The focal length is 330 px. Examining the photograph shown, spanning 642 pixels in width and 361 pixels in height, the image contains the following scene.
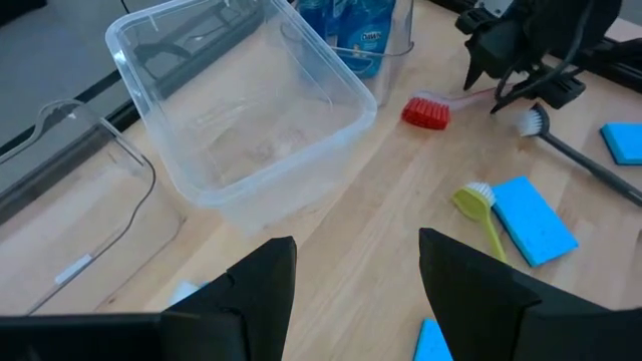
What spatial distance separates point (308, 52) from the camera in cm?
35.1

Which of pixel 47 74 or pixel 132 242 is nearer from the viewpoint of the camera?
pixel 132 242

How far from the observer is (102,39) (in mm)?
1751

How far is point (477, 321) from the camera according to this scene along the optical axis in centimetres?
7.1

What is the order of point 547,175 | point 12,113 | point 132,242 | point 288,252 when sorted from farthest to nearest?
point 12,113
point 547,175
point 132,242
point 288,252

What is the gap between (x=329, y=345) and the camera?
333 mm

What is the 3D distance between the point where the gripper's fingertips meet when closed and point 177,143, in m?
0.230

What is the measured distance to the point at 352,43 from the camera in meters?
0.457

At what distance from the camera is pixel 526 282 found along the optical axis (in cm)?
6.7

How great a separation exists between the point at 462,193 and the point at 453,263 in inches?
13.47

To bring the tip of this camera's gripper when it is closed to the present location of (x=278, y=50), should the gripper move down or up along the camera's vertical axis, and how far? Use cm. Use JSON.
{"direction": "up", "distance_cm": 18.9}

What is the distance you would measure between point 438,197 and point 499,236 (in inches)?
3.33

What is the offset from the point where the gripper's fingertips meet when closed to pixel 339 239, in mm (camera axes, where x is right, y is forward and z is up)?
(9, 277, -47)

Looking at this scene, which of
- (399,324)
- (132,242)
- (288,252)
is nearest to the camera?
(288,252)

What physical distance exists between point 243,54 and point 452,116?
34.6cm

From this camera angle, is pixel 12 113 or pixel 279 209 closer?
pixel 279 209

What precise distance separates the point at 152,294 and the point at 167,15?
306 mm

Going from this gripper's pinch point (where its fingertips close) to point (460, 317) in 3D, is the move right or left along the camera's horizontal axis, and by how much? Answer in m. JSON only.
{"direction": "right", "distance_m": 0.023}

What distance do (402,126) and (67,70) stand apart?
1.903m

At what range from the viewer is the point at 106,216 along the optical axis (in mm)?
391

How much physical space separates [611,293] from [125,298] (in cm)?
54.3

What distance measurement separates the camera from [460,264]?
77 millimetres

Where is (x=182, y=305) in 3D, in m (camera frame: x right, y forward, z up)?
(-0.027, 0.062, -0.023)

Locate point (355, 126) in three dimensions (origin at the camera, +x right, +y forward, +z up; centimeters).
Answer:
(2.8, 28.2, 4.9)

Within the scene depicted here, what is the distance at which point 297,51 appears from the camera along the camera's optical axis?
373 mm

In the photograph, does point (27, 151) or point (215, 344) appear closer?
point (215, 344)

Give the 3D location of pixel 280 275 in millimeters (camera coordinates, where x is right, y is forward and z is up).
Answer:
(-11, 83, -23)
